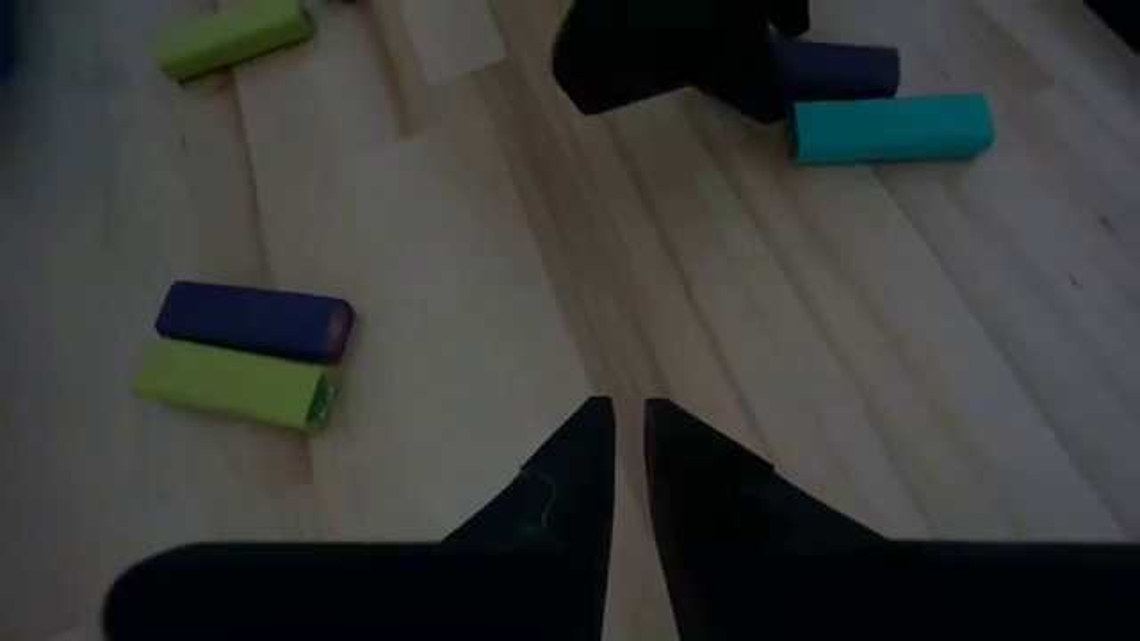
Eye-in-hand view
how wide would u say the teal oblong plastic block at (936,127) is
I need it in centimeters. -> 2.5 cm.
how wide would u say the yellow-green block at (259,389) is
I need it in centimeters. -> 2.3 cm.
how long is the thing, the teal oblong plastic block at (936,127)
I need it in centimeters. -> 7.8 cm.
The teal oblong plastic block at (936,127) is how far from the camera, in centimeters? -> 22.9 cm.
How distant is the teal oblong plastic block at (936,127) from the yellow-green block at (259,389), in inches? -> 11.2 in.
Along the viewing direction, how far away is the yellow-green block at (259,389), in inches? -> 8.5 in.
